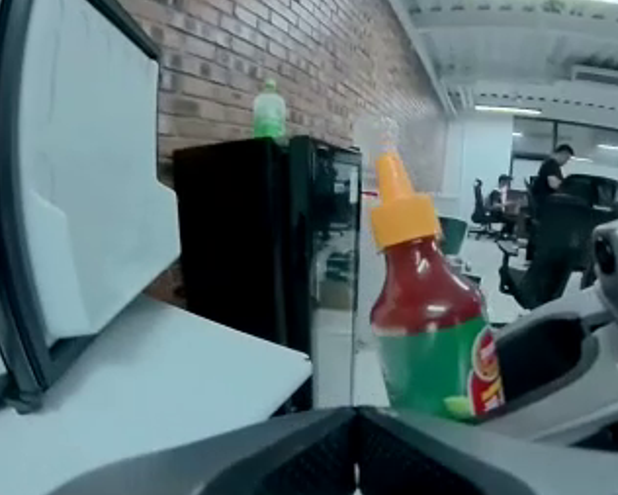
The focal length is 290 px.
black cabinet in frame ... yes
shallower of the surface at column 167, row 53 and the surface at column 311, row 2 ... the surface at column 167, row 53
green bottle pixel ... column 270, row 114
